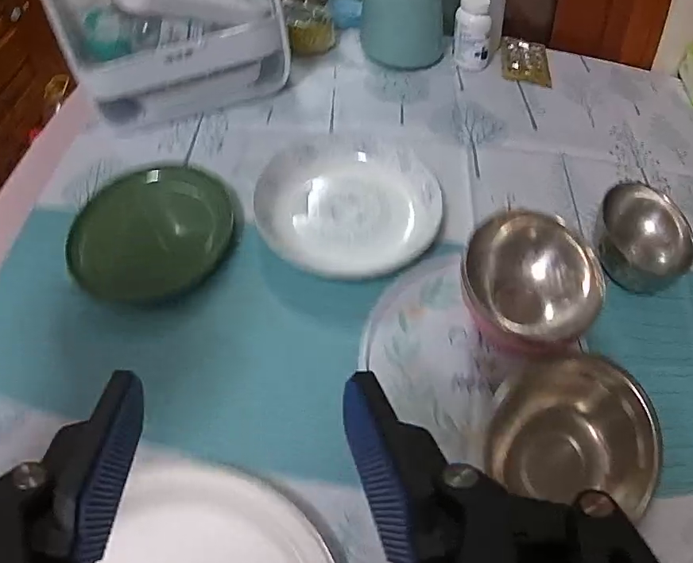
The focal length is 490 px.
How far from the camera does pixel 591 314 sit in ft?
1.11

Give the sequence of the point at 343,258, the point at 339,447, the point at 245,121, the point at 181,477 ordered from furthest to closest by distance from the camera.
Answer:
the point at 245,121, the point at 343,258, the point at 339,447, the point at 181,477

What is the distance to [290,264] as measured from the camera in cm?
43.5

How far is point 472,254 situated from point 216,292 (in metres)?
0.22

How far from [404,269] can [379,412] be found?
329 mm

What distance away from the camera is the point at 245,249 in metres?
0.44

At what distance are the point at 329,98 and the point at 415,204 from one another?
7.82 inches

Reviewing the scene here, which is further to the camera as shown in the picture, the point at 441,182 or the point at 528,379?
the point at 441,182

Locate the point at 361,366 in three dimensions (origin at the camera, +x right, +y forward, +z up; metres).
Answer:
(0.013, 0.384, -0.067)

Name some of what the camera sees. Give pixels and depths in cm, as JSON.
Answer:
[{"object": "small steel bowl", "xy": [647, 225], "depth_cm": 41.0}, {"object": "wide steel bowl", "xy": [571, 436], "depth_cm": 34.4}, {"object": "pink bowl", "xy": [532, 285], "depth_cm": 38.2}, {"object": "teal canister", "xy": [402, 15], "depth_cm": 52.7}, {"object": "white patterned plate", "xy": [349, 214], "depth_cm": 46.2}, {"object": "green bowl", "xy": [154, 245], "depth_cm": 44.4}]

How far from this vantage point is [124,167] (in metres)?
0.51

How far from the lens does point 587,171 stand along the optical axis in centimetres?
49.7

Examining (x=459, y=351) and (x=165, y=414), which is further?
(x=459, y=351)

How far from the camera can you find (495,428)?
1.027 feet

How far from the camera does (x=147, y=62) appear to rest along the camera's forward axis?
0.45 metres

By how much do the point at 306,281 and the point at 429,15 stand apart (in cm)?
37.2

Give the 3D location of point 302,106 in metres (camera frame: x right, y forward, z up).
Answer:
(-0.048, 0.555, 0.209)

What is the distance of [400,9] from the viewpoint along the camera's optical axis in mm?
520
